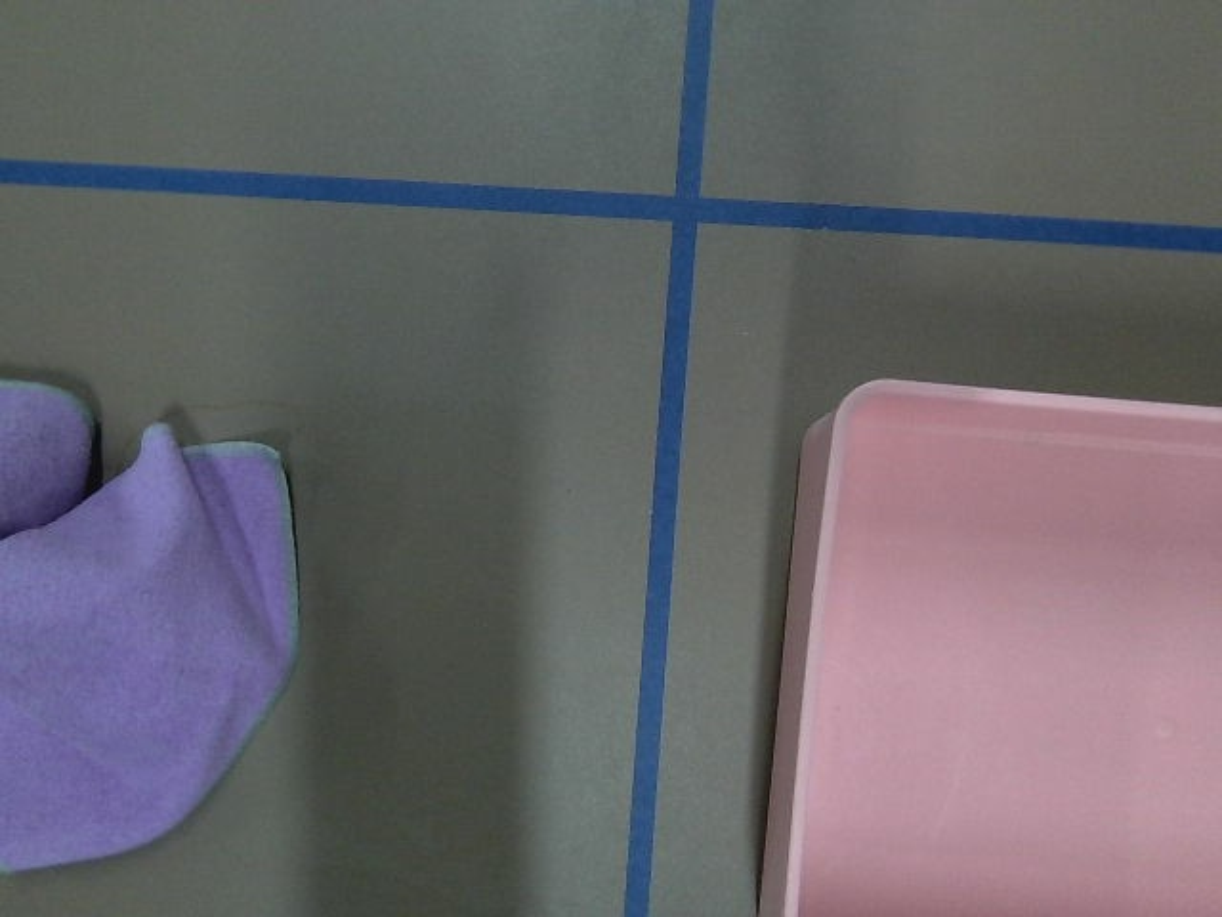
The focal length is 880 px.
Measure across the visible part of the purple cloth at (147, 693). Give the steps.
Physical size ≈ 16.9 cm
Edges: (147, 430), (147, 841)
Size in pixels = 841 − 430 = 411 px
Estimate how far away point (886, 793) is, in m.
0.358
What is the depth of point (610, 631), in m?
0.363
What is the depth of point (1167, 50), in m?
0.346
